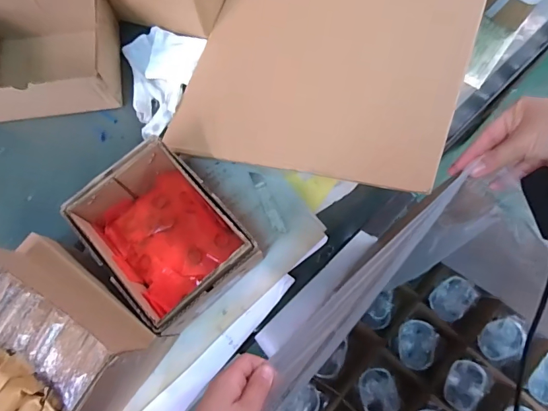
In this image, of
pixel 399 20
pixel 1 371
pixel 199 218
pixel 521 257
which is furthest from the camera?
pixel 199 218

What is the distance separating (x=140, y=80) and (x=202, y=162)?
0.162 meters

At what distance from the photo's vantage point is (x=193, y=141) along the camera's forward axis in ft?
1.790

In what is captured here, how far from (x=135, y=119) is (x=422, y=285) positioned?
0.512 m

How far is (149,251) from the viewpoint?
1.753ft

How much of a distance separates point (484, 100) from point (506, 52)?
0.302 ft

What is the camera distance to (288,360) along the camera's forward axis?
0.404m

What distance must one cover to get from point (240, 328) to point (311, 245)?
0.146 m

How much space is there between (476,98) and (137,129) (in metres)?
0.509

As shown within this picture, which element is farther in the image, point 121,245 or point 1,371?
point 121,245

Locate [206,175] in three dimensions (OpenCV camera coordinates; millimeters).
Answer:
(-98, -42, 584)

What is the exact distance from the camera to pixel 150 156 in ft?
1.690

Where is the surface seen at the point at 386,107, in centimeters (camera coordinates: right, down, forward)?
(12.7, -10.9, 45.9)

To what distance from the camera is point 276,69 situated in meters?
0.514

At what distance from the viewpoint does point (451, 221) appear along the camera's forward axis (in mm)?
457

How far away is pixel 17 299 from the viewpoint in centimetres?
40.1

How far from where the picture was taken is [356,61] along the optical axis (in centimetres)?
48.4

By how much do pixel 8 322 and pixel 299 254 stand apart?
0.338 meters

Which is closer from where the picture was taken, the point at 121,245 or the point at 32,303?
the point at 32,303

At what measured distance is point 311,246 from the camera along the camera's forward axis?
0.547m

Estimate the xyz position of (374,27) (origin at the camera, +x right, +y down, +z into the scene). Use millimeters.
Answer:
(117, -207, 481)

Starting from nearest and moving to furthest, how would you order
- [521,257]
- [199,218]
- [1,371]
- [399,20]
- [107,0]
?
[1,371]
[521,257]
[399,20]
[199,218]
[107,0]

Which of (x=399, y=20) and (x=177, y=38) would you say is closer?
(x=399, y=20)
